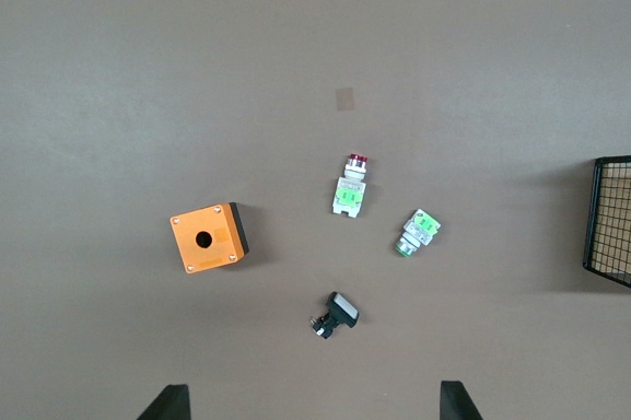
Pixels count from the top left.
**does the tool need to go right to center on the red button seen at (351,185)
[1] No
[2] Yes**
[2] Yes

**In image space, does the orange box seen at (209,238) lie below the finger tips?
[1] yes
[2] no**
[2] no

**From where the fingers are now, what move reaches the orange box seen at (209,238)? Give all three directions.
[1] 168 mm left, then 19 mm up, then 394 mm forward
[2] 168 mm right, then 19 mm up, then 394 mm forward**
[1] 168 mm left, then 19 mm up, then 394 mm forward

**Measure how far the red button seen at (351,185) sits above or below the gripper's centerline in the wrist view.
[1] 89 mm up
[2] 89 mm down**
[1] 89 mm up

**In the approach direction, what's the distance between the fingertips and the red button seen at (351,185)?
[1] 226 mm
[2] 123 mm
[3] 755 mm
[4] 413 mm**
[4] 413 mm

